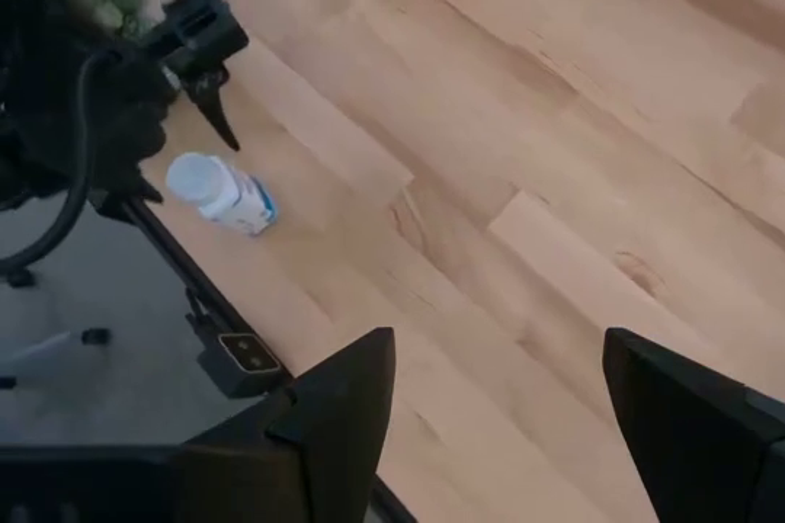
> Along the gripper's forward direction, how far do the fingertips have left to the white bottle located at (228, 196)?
271 mm
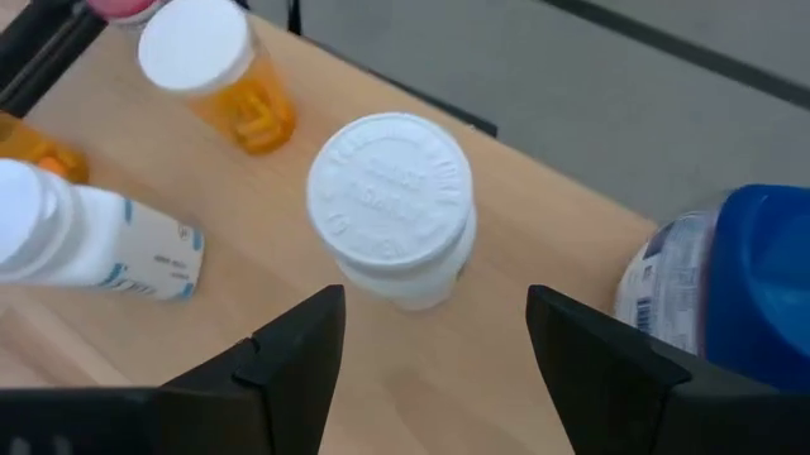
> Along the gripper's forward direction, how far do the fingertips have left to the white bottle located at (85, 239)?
32 mm
